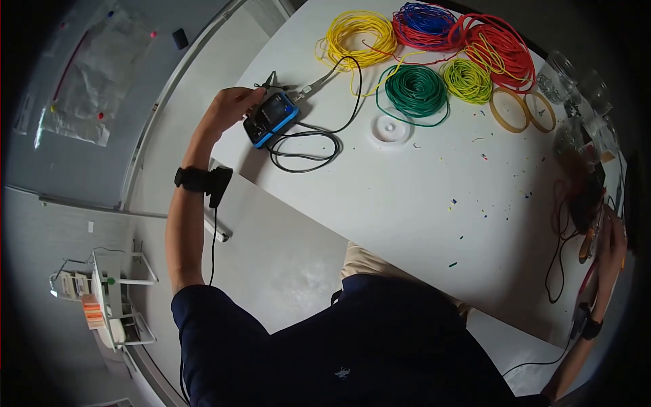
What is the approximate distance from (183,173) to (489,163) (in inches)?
18.31

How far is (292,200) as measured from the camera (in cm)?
33.0

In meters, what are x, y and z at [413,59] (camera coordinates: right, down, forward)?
(0.168, -0.265, 0.291)

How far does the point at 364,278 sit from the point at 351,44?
0.518 metres

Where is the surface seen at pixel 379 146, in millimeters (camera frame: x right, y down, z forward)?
(85, -84, 298)

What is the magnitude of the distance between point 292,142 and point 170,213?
0.772 ft

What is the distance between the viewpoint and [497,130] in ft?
0.766

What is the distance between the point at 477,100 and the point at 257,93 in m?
0.378

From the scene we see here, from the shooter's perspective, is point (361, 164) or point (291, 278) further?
point (291, 278)

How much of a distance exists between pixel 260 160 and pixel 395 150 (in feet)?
0.760

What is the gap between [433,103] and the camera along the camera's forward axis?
0.257 m

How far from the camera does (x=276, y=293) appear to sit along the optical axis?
1130 millimetres

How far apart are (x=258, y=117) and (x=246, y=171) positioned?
0.103 metres

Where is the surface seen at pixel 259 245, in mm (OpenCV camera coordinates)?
(-382, 257, 1196)

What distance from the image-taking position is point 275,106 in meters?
0.333

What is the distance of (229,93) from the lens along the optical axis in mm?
310

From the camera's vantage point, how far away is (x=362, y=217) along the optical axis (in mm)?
294

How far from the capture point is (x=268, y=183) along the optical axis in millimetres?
350

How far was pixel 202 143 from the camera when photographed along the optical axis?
0.882ft
